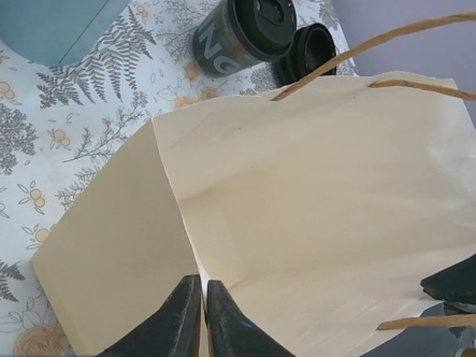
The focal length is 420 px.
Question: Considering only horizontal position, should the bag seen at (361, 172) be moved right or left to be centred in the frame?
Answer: Left.

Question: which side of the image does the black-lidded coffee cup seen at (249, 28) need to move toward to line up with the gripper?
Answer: Left.

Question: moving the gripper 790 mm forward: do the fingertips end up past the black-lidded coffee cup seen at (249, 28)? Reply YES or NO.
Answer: YES.

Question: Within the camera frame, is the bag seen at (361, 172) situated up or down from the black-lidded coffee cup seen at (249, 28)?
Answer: Down.

